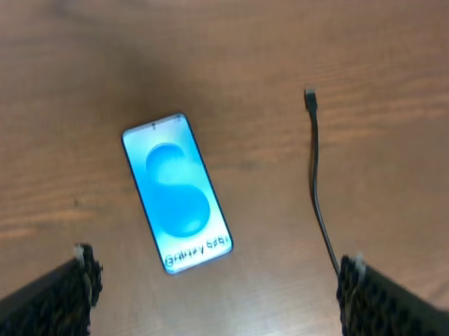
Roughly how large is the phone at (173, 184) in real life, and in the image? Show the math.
True size ≈ 15.8 cm
Opposite edges: (151, 122), (201, 263)
Size in pixels = √((201 − 151)² + (263 − 122)²) = 150 px
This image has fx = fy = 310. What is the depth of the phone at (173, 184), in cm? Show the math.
Distance from the camera = focal length × true size / size in pixels = 310 × 15.8 / 150 = 32.7 cm
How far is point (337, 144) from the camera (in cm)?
35.3
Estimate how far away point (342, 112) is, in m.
0.362
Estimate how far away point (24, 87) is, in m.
0.336
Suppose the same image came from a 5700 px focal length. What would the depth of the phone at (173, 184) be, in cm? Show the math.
Distance from the camera = focal length × true size / size in pixels = 5700 × 15.8 / 150 = 600.4 cm
